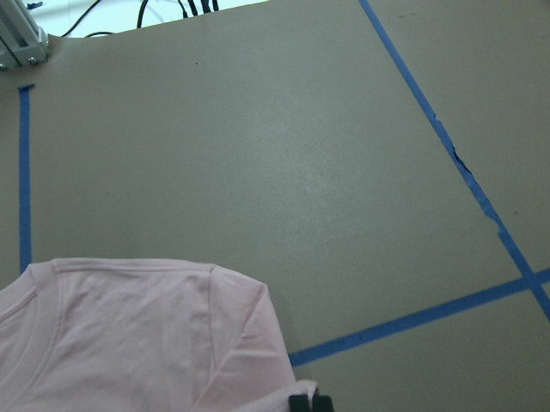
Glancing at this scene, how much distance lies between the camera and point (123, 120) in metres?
0.407

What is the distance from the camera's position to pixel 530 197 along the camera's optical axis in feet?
1.172

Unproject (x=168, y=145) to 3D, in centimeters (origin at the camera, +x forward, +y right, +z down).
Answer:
(39.2, -10.6, -5.8)

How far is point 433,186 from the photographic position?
14.36 inches

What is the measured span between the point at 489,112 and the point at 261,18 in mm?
276

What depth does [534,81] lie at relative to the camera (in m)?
0.421

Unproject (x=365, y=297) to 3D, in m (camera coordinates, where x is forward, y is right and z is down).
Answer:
(0.318, 0.072, 0.074)

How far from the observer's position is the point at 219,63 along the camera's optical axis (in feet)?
1.449

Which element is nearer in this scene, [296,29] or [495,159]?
[495,159]

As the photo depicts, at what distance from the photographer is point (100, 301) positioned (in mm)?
321

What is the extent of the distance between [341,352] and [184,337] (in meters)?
0.120

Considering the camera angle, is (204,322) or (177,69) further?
(177,69)

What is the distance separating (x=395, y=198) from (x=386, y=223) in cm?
2.8

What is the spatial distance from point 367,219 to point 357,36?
0.233 metres

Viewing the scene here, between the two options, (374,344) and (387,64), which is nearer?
(374,344)

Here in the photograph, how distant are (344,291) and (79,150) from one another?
0.937 feet

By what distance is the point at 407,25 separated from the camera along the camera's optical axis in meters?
0.464

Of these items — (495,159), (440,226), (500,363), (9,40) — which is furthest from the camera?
(9,40)

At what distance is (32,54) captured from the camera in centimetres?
42.6

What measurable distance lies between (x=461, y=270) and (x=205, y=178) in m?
0.237

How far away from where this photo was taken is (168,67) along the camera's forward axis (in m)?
0.440

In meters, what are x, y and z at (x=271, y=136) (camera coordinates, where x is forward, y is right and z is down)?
(0.395, -0.004, -0.068)

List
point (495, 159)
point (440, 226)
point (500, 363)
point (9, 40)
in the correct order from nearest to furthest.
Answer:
point (500, 363) → point (440, 226) → point (495, 159) → point (9, 40)
